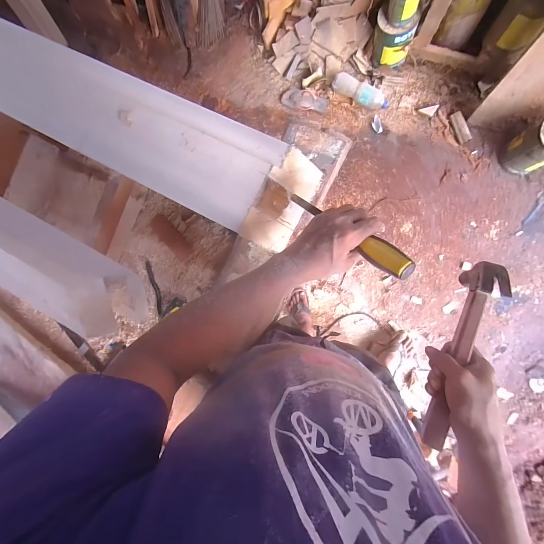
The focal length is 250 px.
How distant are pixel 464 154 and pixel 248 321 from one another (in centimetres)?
143.4

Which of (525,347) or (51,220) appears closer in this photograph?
(525,347)

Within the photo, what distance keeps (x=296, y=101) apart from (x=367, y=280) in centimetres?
101.1

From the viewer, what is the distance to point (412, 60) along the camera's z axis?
1.22 metres

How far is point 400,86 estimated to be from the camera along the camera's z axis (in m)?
1.26

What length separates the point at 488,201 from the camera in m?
1.20

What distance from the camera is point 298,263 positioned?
33.8 centimetres

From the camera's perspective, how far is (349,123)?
1302 mm

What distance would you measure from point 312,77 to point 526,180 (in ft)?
3.73

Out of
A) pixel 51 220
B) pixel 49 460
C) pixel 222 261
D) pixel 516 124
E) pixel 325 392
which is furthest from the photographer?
pixel 51 220

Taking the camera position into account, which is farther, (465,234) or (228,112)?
(228,112)

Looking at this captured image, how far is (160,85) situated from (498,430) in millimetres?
2009

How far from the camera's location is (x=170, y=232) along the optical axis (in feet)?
1.80

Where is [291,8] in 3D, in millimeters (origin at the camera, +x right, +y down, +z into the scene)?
(98, -1356, 1305)

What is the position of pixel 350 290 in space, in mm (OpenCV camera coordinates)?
(400, 95, 1287)

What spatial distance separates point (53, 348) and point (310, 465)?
0.68m

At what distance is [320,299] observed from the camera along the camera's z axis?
4.224ft

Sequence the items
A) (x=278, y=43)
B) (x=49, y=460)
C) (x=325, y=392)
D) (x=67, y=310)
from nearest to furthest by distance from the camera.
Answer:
1. (x=49, y=460)
2. (x=325, y=392)
3. (x=67, y=310)
4. (x=278, y=43)

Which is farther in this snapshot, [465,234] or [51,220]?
[51,220]

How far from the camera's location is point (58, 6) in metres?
1.53

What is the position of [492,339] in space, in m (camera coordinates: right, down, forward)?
(1.030, 0.314, 1.182)

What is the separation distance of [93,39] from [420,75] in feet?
6.50

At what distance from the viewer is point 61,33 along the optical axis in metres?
1.61
